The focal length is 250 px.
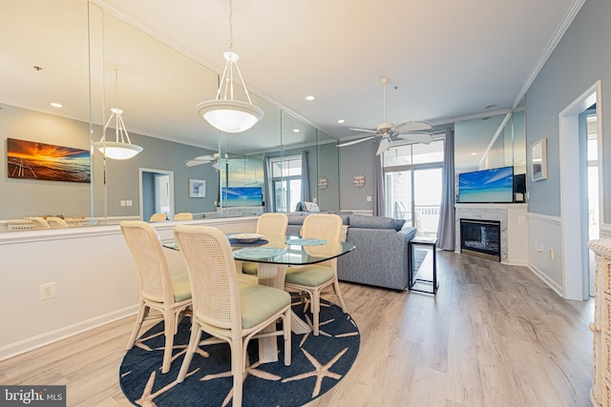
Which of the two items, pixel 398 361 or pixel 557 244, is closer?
pixel 398 361

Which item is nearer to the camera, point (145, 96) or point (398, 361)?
point (398, 361)

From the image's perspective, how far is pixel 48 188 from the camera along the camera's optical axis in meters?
2.04

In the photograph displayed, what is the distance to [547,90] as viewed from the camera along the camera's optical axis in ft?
9.98

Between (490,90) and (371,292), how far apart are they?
3693mm

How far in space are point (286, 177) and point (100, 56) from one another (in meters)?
3.86

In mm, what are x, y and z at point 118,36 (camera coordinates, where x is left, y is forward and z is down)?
(1786, 2354, -1598)

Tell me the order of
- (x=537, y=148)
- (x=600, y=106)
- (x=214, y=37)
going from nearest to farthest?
(x=600, y=106) → (x=214, y=37) → (x=537, y=148)

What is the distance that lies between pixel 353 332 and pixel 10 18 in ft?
11.6

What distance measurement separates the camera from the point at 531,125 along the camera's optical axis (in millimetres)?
3674

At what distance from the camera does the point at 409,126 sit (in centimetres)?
352

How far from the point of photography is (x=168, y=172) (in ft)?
9.46

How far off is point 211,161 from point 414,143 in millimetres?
4695

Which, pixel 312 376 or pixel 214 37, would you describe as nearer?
pixel 312 376

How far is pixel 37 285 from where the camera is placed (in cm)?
185

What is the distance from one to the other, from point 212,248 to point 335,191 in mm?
5798

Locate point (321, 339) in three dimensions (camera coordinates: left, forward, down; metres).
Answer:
(-0.12, 1.90, 1.06)

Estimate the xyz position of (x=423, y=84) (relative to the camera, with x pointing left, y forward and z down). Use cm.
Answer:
(-177, 370, -179)

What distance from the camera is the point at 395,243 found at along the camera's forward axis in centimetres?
283

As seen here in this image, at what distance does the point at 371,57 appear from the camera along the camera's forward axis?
303cm

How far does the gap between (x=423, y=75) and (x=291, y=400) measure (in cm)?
395

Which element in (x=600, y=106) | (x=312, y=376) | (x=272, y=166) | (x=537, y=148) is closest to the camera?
(x=312, y=376)

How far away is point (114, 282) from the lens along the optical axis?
225 cm
